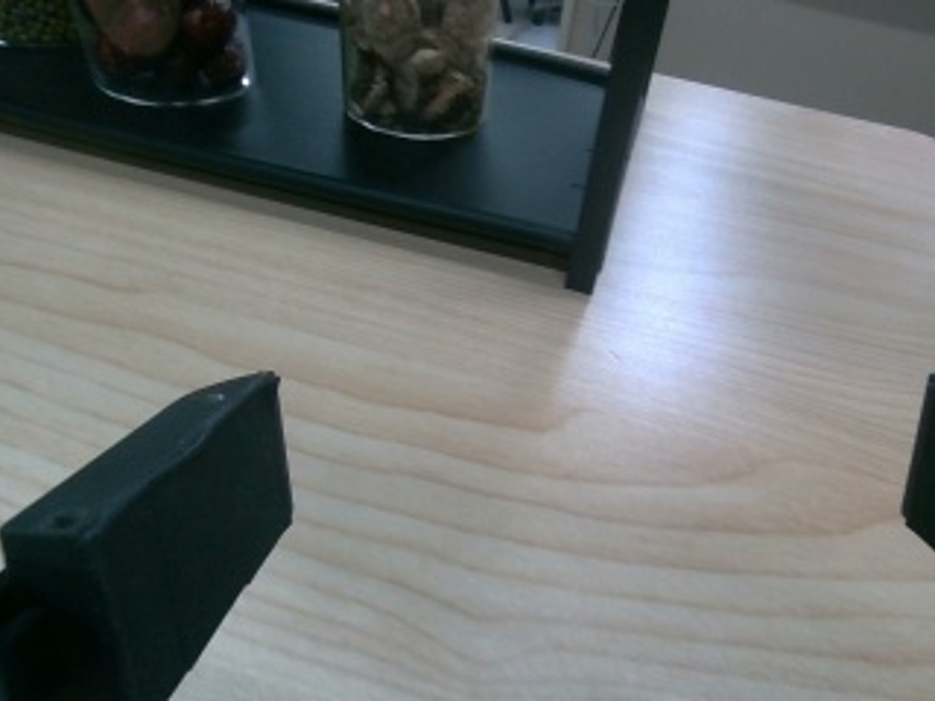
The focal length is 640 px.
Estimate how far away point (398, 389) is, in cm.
17.0
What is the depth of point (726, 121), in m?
0.375
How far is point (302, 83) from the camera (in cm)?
29.5
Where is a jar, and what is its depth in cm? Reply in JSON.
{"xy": [416, 42], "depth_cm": 25.1}
